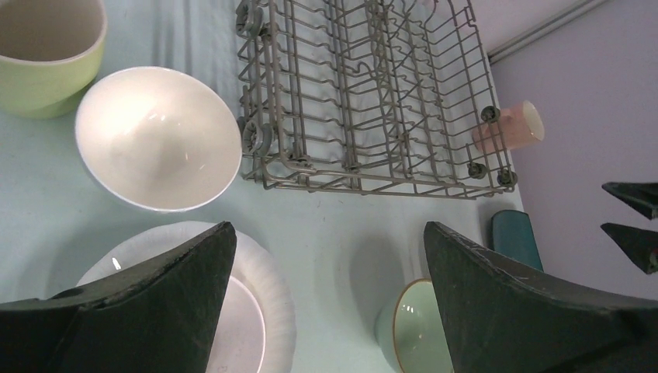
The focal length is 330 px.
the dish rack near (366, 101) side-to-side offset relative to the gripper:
5.8 cm right.
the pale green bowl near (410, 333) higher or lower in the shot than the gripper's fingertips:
Lower.
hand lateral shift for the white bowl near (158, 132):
15.6 cm left.
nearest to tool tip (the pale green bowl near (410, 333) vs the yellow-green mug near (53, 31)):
The yellow-green mug.
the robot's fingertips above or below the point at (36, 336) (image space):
Above.
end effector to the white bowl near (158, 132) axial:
15.3 cm.
